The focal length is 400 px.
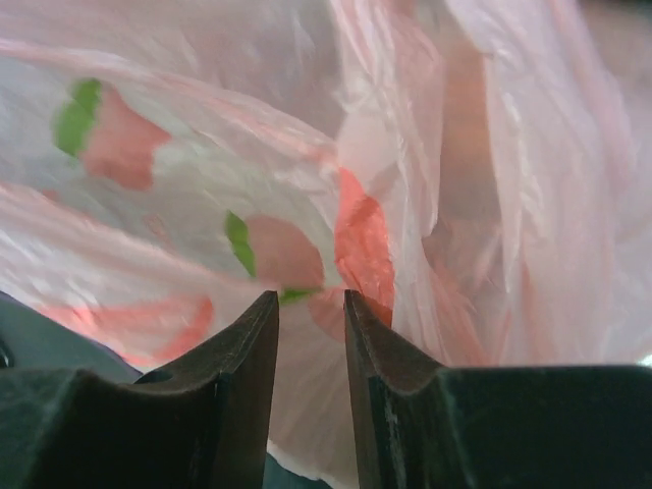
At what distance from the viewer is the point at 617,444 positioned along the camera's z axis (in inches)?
1.15

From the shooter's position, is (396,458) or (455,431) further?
(396,458)

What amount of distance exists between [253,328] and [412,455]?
0.07m

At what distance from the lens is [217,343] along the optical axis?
0.308 ft

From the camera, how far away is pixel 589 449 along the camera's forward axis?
0.03 meters

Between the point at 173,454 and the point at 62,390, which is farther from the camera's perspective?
the point at 173,454

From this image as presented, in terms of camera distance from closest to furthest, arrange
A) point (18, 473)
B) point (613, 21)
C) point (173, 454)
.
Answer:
point (18, 473) < point (173, 454) < point (613, 21)

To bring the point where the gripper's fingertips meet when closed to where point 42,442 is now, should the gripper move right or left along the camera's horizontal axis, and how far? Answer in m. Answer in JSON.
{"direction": "left", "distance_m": 0.016}

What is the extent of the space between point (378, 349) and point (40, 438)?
0.07 metres

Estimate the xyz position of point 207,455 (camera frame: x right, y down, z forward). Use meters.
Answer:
(-0.019, 0.032, 0.061)

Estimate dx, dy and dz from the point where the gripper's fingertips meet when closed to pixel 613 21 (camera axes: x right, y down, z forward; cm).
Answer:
(14.5, -12.9, 4.4)

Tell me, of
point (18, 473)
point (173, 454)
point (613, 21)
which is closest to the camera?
point (18, 473)

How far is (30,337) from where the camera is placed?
58.5 cm

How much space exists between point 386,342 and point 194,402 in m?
0.05

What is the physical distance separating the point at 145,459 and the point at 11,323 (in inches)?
29.10

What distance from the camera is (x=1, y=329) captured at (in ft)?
2.07

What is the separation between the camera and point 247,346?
0.09m

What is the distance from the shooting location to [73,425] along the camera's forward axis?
3.3cm

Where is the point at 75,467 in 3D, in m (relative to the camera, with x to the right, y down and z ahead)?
(-0.022, 0.019, 0.034)

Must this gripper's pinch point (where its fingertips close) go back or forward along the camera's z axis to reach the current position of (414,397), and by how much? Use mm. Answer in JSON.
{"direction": "back", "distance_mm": 108}

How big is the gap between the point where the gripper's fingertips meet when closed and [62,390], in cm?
11.8

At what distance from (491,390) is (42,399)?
0.04 meters

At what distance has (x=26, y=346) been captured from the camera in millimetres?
595

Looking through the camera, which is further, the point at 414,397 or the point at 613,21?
the point at 613,21

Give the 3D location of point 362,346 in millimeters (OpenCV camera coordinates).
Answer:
(8, 23, 93)

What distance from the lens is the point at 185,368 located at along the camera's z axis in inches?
3.08

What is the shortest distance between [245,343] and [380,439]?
0.05 metres
